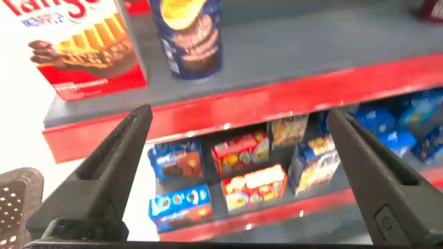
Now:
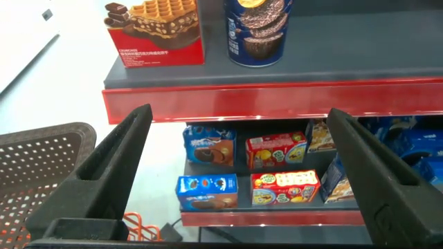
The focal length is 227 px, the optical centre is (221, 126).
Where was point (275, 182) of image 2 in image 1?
[245, 185]
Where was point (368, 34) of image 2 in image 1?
[298, 36]
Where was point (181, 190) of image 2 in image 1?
[154, 212]
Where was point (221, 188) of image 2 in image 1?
[194, 201]
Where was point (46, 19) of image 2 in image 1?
out of view
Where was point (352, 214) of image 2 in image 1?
[322, 200]
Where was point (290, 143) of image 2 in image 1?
[253, 143]
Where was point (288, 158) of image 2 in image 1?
[254, 158]
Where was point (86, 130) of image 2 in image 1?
[30, 175]
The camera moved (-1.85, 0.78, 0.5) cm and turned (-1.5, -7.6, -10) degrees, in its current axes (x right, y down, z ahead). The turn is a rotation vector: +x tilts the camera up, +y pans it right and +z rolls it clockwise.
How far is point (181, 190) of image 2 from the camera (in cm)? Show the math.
In image 1: (154, 212)
Lens distortion: small
With the camera's turn undone = (154, 212) rotated by (1.5, 7.6, 10) degrees = (173, 193)
Parallax in x = 173 - 181 = -8 px, too small to triangulate
Depth ≈ 46.3 cm
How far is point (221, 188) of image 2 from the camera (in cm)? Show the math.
In image 1: (194, 201)
Lens distortion: small
With the camera's turn undone = (194, 201) rotated by (1.5, 7.6, 10) degrees = (212, 191)
Parallax in x = 212 - 221 = -9 px, too small to triangulate
Depth ≈ 46.1 cm
